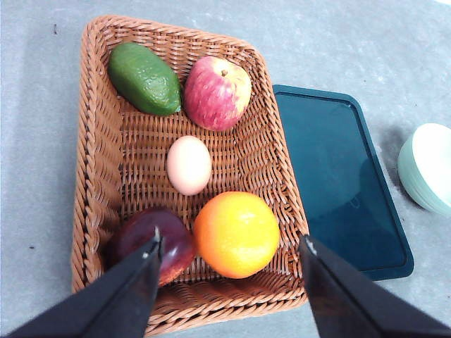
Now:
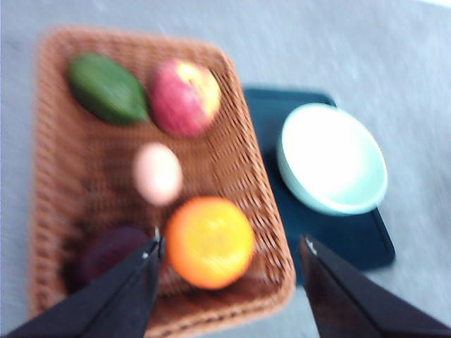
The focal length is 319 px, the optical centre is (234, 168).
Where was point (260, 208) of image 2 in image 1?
[285, 204]
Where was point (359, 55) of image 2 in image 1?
[386, 59]
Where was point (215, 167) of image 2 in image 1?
[241, 161]
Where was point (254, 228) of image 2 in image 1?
[278, 223]
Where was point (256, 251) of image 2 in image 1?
[280, 245]
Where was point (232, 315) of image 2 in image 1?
[256, 305]
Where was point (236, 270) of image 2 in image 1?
[261, 262]
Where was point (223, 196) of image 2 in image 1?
[249, 190]
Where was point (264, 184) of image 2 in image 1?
[291, 182]
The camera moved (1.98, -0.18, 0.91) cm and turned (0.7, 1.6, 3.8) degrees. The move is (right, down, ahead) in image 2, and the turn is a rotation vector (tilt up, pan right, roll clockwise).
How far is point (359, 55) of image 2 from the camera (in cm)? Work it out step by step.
Same point in image 1: (386, 59)
Lens distortion: small
Corrected for the turn = (386, 59) rotated by (-0.7, -1.6, -3.8) degrees = (367, 55)
Parallax in x = 367 - 359 = 8 px, too small to triangulate
Depth ≈ 59.8 cm
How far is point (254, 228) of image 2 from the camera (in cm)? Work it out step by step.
Same point in image 1: (278, 223)
Lens distortion: small
Corrected for the turn = (278, 223) rotated by (-0.7, -1.6, -3.8) degrees = (273, 224)
Parallax in x = 273 - 254 = 19 px
Pixels from centre = 273 - 234 = 39 px
Depth = (focal length * move right - pixels from centre * move ahead) / parallax = (319 * 1.98 - 39 * 0.91) / 19 = (631.62 - 35.49) / 19 = 596.13 / 19 = 31.4 cm
